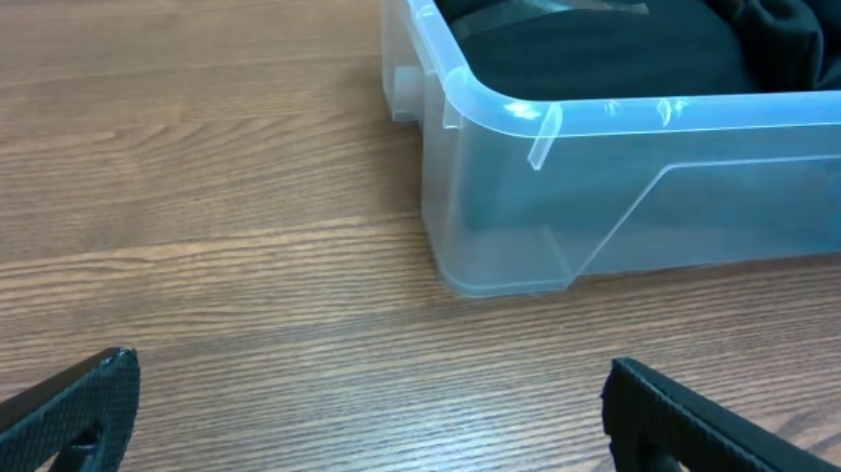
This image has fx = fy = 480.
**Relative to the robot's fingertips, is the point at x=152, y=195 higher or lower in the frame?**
The point at x=152, y=195 is higher in the frame.

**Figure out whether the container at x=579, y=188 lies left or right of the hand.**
I'm going with right.

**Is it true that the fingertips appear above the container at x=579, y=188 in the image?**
No.

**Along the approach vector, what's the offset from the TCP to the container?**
Around 11.2 cm to go.

